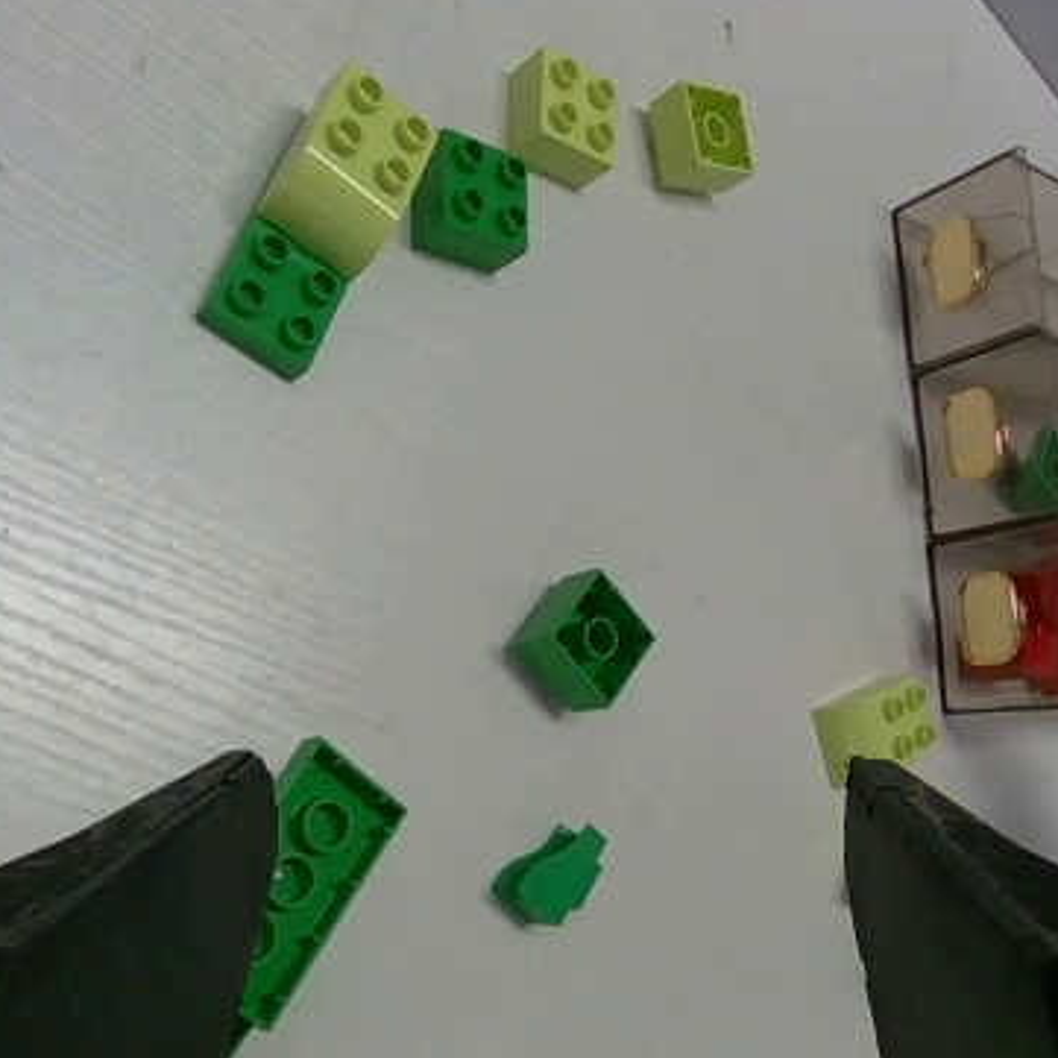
I'd like the distance from the camera to the long dark green lego at (341, 819).

29 cm.

teleop here, will the dark green plastic brick at (271, 303) fit between the pads at 6 cm open? Write 1 for yes and 0 for no.

1

